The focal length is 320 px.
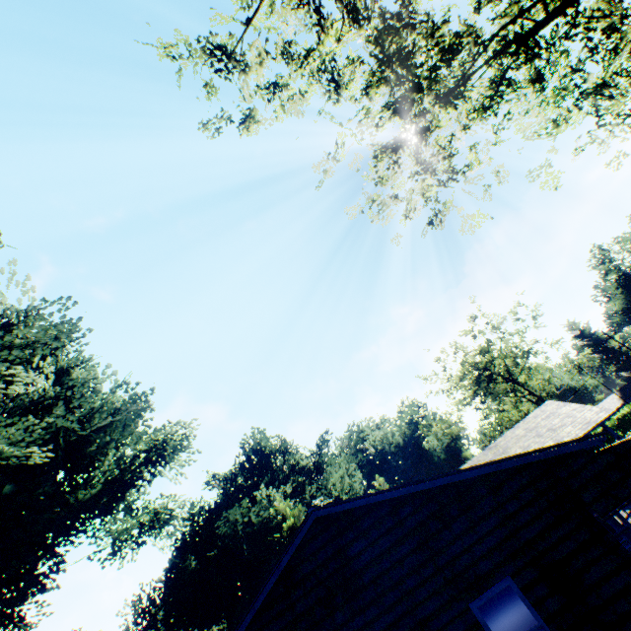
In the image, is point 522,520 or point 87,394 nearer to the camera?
point 522,520

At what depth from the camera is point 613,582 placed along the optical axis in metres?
5.86

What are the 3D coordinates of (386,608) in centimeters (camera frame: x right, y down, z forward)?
(159, 654, 704)

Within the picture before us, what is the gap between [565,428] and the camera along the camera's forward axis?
15.6 metres

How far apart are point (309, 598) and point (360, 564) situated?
156 cm

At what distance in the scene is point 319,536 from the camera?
27.1ft

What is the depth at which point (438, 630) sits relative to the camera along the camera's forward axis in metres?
6.54

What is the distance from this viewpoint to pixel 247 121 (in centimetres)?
1225

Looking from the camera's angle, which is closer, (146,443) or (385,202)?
(385,202)

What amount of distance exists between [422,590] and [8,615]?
27.1 metres

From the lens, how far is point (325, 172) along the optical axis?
11.5 metres

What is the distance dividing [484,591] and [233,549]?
131 feet

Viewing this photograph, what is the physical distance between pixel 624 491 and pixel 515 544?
91.5 inches

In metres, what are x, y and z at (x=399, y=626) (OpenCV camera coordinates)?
(1.82, 6.72, 6.81)

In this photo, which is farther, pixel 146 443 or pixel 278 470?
pixel 278 470

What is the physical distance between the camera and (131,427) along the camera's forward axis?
30.6 meters

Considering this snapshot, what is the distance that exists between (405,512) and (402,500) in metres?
0.25

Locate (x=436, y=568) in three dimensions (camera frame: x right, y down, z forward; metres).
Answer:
(2.68, 5.61, 7.00)

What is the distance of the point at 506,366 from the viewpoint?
43375 mm

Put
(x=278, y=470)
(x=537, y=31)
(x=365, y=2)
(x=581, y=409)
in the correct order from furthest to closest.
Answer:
(x=278, y=470), (x=581, y=409), (x=537, y=31), (x=365, y=2)

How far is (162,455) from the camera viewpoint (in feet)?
92.4

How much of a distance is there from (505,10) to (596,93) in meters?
4.83

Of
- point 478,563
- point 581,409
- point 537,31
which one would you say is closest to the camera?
point 478,563
